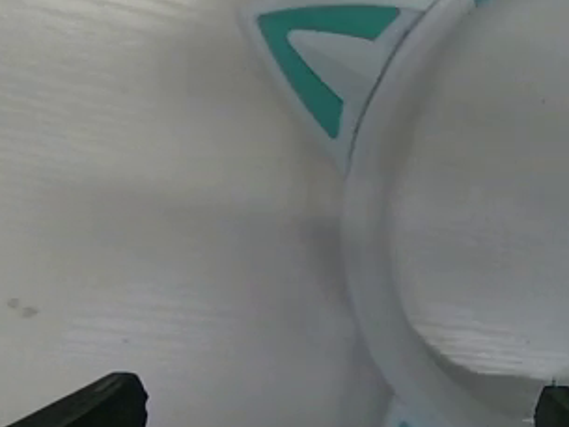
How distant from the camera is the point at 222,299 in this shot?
0.237m

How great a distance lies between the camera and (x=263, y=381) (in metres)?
0.245

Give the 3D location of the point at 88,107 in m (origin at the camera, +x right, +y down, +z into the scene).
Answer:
(-0.055, -0.029, 0.221)

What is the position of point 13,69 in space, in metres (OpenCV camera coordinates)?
(-0.074, -0.039, 0.217)

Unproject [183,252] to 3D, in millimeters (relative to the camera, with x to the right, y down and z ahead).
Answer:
(-31, 13, 233)

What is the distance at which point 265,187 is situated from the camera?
0.230m

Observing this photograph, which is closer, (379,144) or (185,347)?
(379,144)

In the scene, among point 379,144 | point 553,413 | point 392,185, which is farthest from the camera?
point 392,185

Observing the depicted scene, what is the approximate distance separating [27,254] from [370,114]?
11.0 cm

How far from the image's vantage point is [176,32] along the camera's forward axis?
21.8 centimetres

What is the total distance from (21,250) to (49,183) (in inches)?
0.89

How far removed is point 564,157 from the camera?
23.7 cm

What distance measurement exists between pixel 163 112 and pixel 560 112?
12.4 cm

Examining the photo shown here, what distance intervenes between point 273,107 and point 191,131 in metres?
0.025

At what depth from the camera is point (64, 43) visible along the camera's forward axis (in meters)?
0.217

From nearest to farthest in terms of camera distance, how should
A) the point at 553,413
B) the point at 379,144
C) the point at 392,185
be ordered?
the point at 553,413, the point at 379,144, the point at 392,185

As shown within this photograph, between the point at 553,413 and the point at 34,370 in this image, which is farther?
the point at 34,370

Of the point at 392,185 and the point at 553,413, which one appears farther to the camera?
the point at 392,185

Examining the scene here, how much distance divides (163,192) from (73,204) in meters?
0.026

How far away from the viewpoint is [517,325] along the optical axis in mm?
249

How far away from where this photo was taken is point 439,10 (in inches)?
7.91

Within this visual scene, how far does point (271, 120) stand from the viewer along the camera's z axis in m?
0.226
